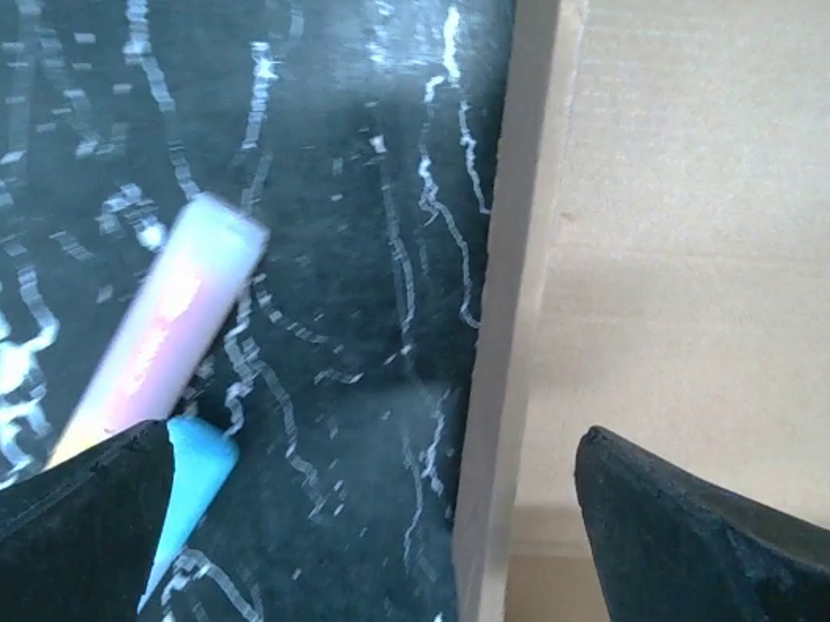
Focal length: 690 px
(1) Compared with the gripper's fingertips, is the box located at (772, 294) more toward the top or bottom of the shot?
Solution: The box located at (772, 294) is nearer the top of the shot than the gripper's fingertips.
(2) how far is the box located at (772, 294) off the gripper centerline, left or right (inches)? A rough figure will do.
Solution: That's 4 inches right.
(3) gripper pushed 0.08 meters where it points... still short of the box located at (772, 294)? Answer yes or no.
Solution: No
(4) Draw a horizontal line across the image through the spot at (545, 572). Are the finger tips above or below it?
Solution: The finger tips appear above the spot at (545, 572) in the image.
